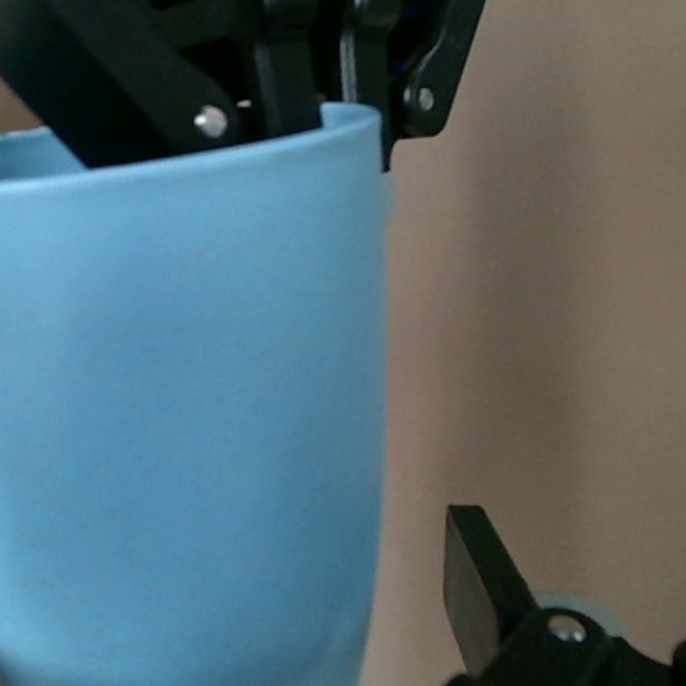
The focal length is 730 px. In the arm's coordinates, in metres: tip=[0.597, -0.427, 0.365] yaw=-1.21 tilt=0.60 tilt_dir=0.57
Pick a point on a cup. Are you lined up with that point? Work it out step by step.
Cup: at (124, 403)
Going straight down, the gripper lands at: (234, 518)
Offset right in the picture ≈ 0.002 m
Offset up in the picture ≈ 0.003 m
Picture right, in the arm's axes = (cos(yaw), sin(yaw)) = (cos(-1.21), sin(-1.21)) = (0.353, -0.936)
Picture up, in the arm's axes = (-sin(yaw), cos(yaw)) = (0.936, 0.353)
Move = offset right * picture right + offset up * picture up = 0.002 * (0.353, -0.936) + 0.003 * (0.936, 0.353) = (0.004, -0.001) m
Target = tip + move = (0.597, -0.427) + (0.004, -0.001) = (0.601, -0.428) m
Distance to move = sqrt(0.004^2 + (-0.001)^2) = 0.004 m
Lined up (within 0.02 m)? 0.004 < 0.02, so yes
